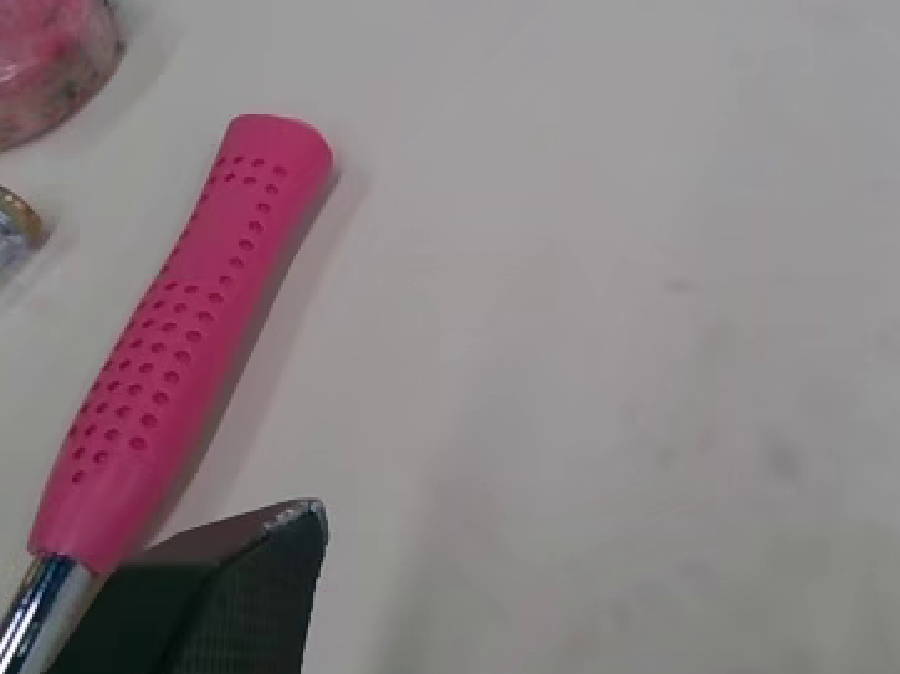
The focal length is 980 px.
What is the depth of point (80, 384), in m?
0.196
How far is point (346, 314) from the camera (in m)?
0.201
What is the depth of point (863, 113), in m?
0.223
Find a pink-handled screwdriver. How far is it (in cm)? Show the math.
Position in the image: (150, 401)
Edge pixels: (50, 473), (147, 525)
Size in pixels = sqrt((147 - 50)^2 + (525 - 473)^2) = 110 px
Real size ≈ 1.9 cm
Distance from the camera = focal length * real size / size in pixels = 980 * 1.9 / 110 = 16.9 cm
